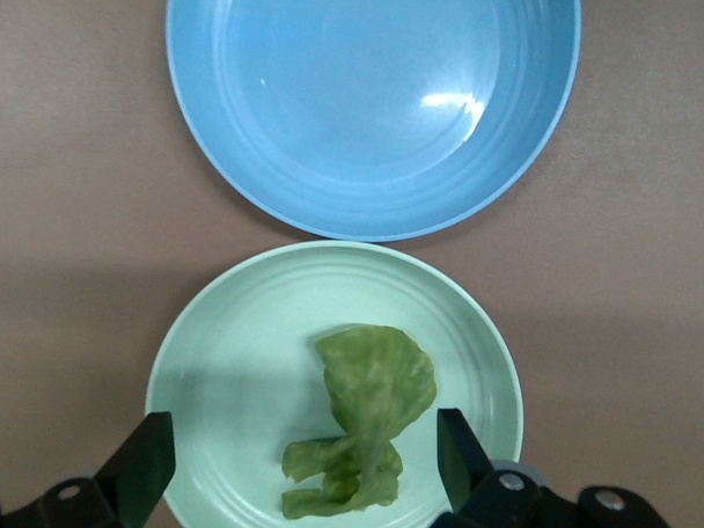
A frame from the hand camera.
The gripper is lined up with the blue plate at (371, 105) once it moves 3.0 cm to the right and 12.8 cm up.
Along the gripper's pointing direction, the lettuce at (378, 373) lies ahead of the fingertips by 5.2 cm.
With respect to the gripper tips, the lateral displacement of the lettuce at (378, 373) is 3.1 cm to the right.
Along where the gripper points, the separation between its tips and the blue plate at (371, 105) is 8.8 cm.
